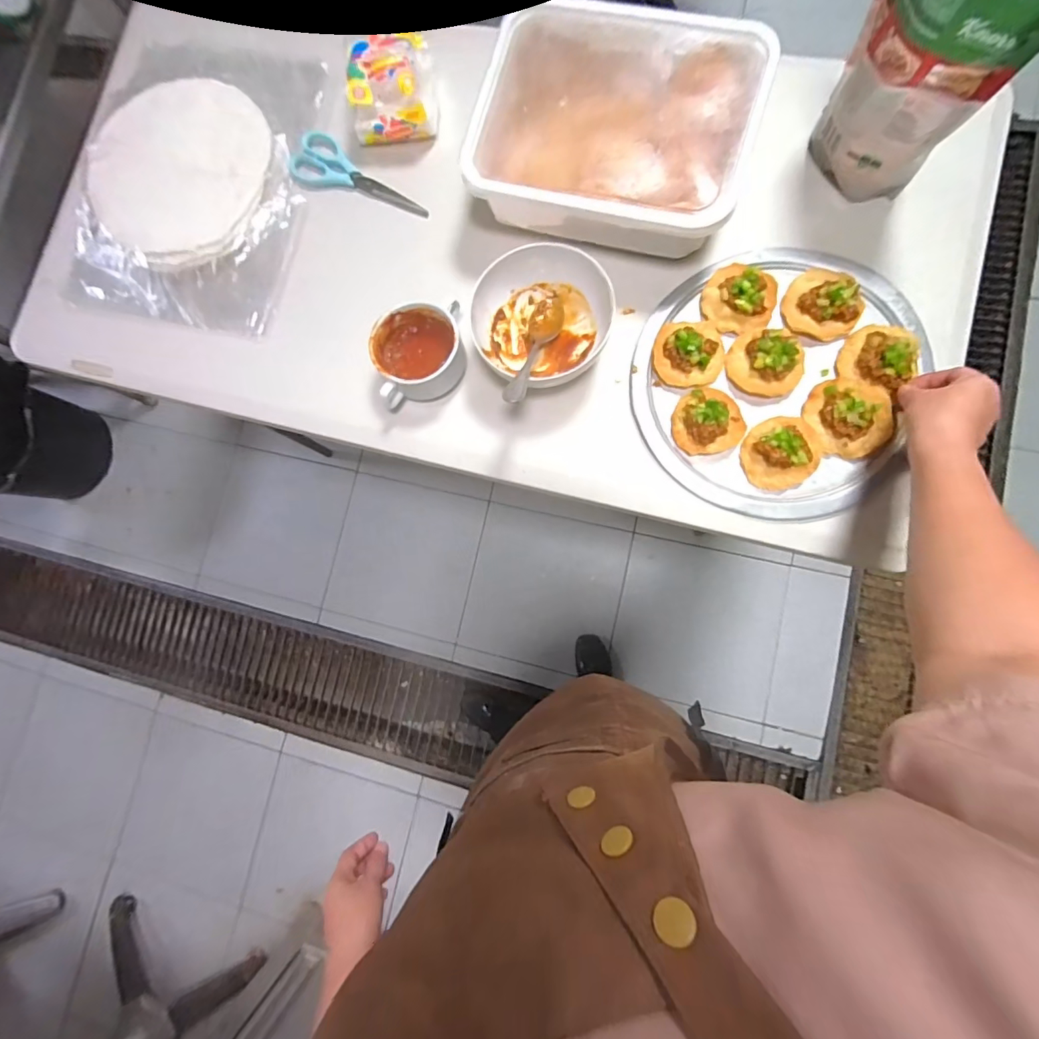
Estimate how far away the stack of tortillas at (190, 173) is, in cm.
64.2
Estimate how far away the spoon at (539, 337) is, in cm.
52.3
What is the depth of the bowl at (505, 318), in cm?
53.6
